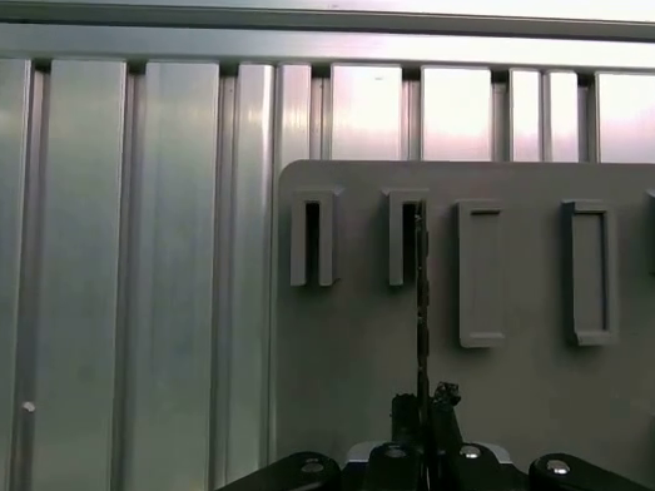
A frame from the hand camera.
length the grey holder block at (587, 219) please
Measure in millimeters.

Roughly 58 mm

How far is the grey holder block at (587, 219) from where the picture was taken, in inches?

Roughly 8.0 in

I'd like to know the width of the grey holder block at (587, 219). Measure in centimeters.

Roughly 2.1 cm

